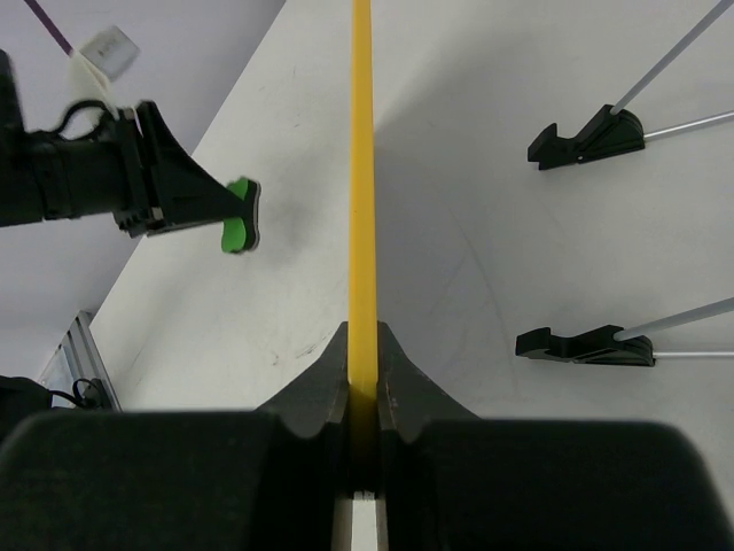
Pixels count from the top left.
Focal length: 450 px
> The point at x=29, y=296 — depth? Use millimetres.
753 mm.
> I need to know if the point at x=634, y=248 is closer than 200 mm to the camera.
no
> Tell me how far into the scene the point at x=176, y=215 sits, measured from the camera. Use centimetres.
Depth: 35.6 cm.
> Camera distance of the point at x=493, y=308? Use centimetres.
Roughly 32.5 cm.
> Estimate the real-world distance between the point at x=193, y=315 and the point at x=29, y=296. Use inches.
About 15.6 in apart.
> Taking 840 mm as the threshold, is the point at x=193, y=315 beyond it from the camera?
no
